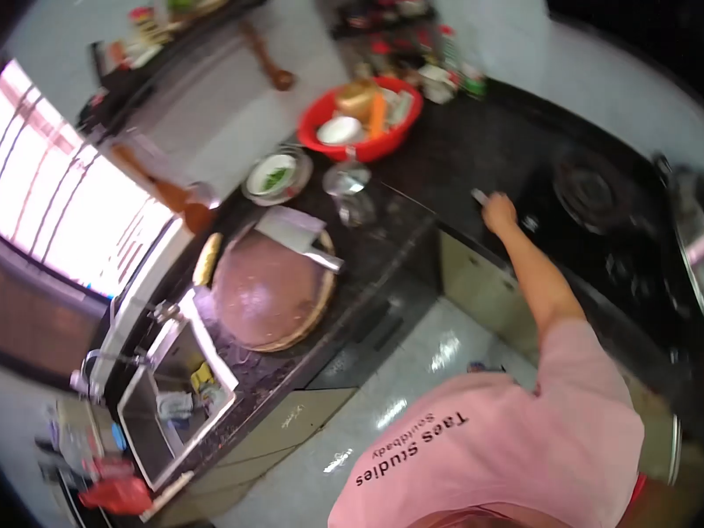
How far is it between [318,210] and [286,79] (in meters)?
0.426

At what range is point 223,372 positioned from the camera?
0.641 m

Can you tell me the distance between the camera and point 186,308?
0.798m

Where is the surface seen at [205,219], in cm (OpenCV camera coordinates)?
(-44.3, -13.2, 72.9)

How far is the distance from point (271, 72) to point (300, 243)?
529mm

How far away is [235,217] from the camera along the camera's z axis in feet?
2.598

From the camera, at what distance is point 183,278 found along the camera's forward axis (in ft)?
2.623

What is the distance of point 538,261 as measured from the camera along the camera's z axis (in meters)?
0.358

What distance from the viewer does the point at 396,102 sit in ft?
2.377

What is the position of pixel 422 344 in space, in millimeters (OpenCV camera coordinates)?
(338, 391, 1250)

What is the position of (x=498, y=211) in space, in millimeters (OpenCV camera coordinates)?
(295, -105, 484)

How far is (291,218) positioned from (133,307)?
672 mm

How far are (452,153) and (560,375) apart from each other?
0.698 metres

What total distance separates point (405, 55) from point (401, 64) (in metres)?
0.042

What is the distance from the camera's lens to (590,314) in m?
0.388

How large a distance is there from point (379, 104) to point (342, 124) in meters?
0.138

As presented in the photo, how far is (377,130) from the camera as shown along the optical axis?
0.704 m

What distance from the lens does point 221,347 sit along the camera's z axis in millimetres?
682
